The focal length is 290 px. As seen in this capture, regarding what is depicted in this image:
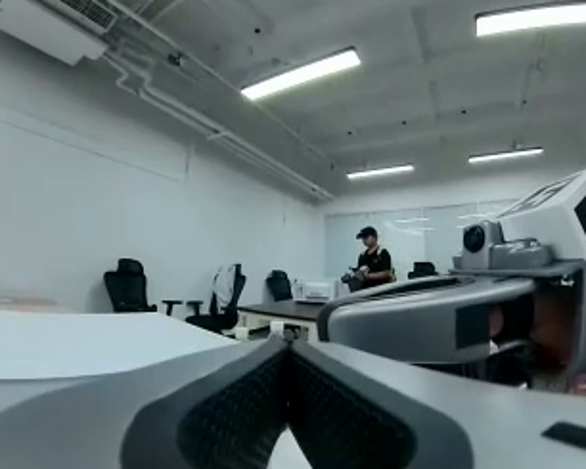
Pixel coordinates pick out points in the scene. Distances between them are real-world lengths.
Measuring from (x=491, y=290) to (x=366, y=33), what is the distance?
3418 mm

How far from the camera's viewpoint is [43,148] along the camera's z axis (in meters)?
1.999

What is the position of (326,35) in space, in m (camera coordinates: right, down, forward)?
(0.376, -2.162, 2.709)

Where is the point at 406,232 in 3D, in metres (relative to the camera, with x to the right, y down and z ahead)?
(2.190, -0.014, 5.369)

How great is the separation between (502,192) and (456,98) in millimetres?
2011

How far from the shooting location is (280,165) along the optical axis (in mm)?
4433

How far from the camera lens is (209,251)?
151.40 inches

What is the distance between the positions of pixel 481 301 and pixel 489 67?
14.289ft

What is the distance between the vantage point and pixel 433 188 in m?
5.168

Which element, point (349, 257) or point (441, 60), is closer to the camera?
point (441, 60)

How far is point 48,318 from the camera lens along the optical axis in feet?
1.113

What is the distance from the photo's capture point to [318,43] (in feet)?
9.286

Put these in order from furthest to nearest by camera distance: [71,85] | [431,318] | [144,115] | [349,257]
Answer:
[349,257] → [144,115] → [71,85] → [431,318]

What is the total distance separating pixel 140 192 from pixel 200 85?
4.895ft

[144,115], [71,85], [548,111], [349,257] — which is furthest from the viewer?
[349,257]

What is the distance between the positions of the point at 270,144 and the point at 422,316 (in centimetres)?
477.8

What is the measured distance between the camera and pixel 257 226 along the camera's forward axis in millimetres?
4790

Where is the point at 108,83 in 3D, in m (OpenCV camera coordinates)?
(-1.952, -1.557, 2.473)

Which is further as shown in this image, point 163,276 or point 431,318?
point 163,276

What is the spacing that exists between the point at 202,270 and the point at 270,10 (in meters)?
3.170

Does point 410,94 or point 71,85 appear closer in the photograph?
point 71,85

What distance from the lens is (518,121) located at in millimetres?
3897

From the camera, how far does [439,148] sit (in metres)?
5.104
